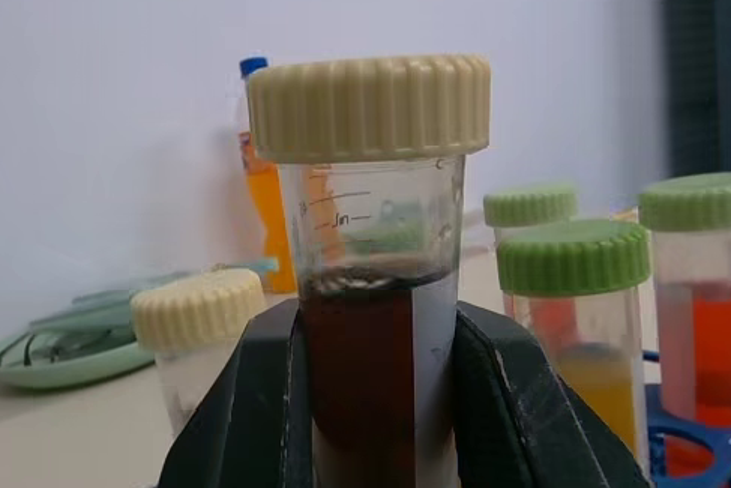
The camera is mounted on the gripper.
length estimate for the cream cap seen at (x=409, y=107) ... 31 mm.
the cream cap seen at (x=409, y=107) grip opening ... 12 mm.
